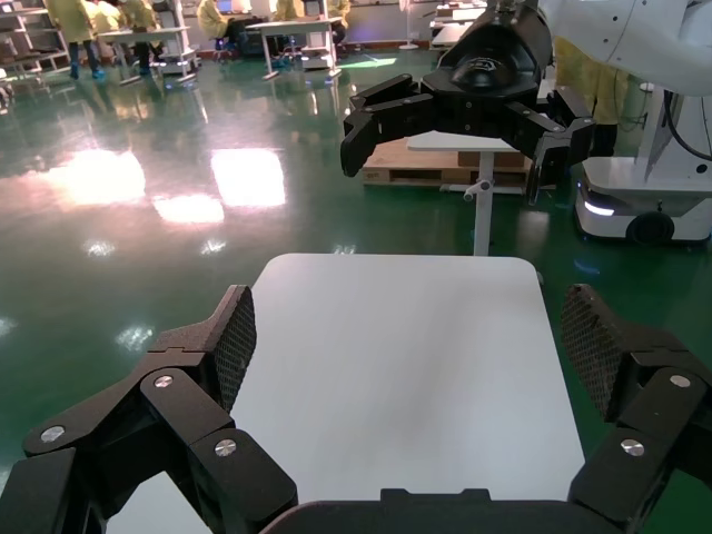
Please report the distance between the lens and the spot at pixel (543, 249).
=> 1.97 meters
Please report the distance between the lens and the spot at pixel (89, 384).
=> 1.67 meters
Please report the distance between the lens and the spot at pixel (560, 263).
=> 1.89 meters
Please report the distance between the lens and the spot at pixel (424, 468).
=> 0.60 meters
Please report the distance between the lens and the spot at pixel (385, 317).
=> 0.85 meters
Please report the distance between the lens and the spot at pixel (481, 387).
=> 0.72 meters
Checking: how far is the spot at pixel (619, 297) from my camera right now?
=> 1.69 meters
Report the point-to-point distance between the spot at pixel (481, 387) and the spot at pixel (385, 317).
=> 0.21 meters
